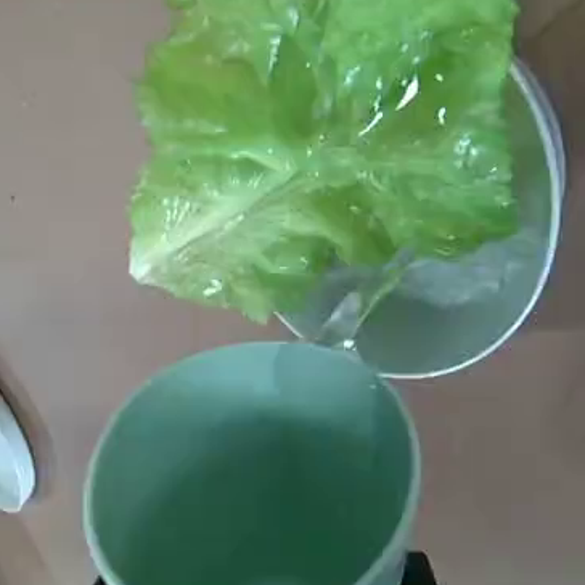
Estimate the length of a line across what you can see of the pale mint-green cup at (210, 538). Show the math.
True span ≈ 6.0 cm
Edge pixels: (87, 538), (409, 538)
Apparent span = 409 − 87 = 322 px
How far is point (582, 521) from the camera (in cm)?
25.0
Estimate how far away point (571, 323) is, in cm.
21.8
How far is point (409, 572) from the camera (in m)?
0.134
